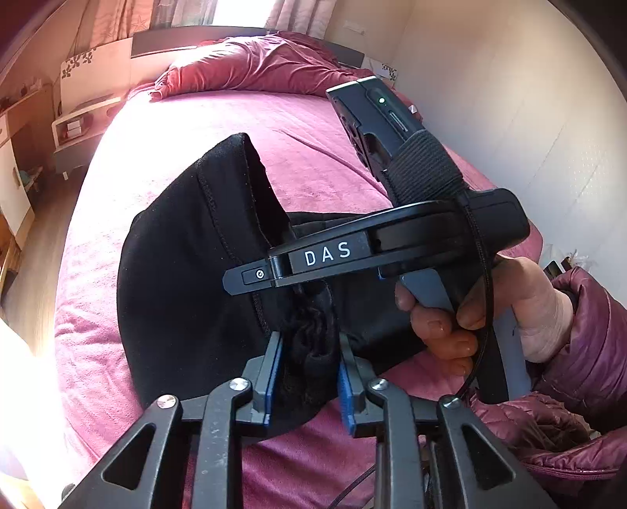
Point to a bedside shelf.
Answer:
[78, 125]

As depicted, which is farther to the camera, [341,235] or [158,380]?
[158,380]

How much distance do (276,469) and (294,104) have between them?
1.074 metres

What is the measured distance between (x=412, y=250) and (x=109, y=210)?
1.373ft

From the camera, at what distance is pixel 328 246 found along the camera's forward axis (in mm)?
93

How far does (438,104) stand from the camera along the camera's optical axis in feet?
5.298

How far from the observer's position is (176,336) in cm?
17.6

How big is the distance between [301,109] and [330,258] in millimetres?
913

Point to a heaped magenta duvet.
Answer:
(266, 66)

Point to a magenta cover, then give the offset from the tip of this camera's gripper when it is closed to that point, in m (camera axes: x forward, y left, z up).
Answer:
(164, 129), offset (0.336, 0.378, 0.413)

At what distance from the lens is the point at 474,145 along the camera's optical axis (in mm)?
1480

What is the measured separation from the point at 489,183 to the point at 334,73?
3.368 feet

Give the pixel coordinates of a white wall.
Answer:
[509, 117]

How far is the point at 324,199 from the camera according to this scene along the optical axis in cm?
39.3

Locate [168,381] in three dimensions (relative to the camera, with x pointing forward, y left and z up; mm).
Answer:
(163, 118, -91)

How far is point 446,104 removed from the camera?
5.087ft

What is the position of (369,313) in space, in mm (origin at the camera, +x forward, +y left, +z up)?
(225, -58, -38)

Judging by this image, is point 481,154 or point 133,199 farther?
point 481,154

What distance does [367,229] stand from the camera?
8.8 cm

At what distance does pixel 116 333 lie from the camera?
0.190 meters

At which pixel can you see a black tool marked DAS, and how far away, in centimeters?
(329, 255), 9.3 centimeters

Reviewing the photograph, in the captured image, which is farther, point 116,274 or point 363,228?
point 116,274
